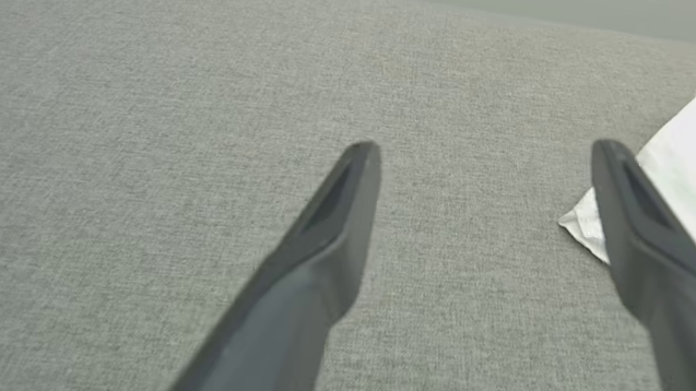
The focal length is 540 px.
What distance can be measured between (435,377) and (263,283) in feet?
0.418

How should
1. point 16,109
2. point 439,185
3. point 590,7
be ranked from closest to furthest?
point 439,185
point 16,109
point 590,7

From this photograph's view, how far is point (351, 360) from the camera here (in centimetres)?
19.2

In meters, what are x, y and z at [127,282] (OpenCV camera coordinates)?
(-0.076, 0.030, 0.213)

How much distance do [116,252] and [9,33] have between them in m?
0.191

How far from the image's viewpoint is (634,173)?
0.284 feet

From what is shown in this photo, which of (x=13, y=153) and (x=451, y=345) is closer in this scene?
(x=451, y=345)

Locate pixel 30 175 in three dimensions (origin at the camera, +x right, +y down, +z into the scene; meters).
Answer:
(-0.129, -0.010, 0.249)

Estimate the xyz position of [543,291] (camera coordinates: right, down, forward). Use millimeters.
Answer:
(77, 39, 208)

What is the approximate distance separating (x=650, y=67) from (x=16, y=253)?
36.8 centimetres

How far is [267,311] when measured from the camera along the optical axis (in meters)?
0.075

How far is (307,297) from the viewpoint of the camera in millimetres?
78

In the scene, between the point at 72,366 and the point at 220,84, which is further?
the point at 220,84

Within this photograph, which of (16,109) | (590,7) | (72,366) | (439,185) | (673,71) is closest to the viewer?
(72,366)

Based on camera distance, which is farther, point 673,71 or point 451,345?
point 673,71

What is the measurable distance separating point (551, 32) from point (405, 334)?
0.281 meters

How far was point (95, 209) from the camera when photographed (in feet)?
0.775

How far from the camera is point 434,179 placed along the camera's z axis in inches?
9.76

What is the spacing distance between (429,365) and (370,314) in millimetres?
28

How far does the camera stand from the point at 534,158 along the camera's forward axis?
0.260 meters

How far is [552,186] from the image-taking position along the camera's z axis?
246 mm

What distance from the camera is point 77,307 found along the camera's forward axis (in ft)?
0.680

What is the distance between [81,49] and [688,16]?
2.110ft
